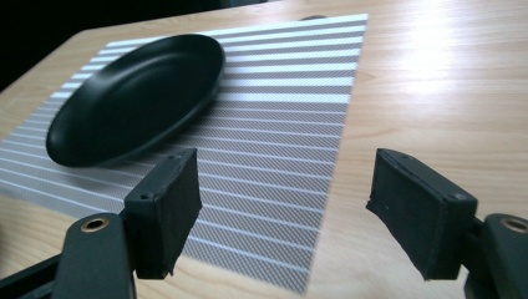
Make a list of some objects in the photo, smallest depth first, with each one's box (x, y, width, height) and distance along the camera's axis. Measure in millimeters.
- gray striped placemat: [0, 15, 367, 278], 225 mm
- black oval plate: [46, 35, 179, 132], 328 mm

